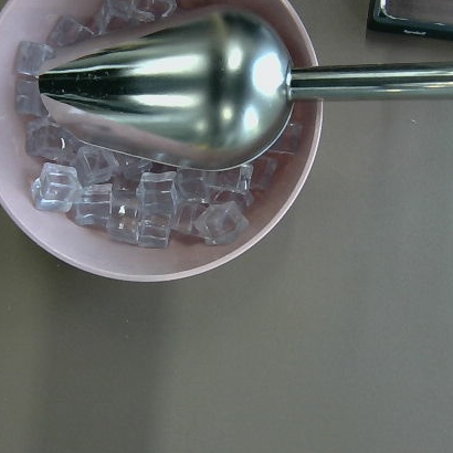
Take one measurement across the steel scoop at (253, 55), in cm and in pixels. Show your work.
True span ≈ 7.1 cm
Edges: (242, 10), (275, 137)
Span in the image = √((275 − 242)² + (137 − 10)²) = 131 px
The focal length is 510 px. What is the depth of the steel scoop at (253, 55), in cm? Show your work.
Depth = focal length × true span ÷ span in the image = 510 × 7.1 ÷ 131 = 27.6 cm
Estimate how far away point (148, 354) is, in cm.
38.3
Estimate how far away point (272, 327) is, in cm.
38.1
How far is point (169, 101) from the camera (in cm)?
28.0
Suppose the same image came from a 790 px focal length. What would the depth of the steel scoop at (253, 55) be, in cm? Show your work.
Depth = focal length × true span ÷ span in the image = 790 × 7.1 ÷ 131 = 42.8 cm
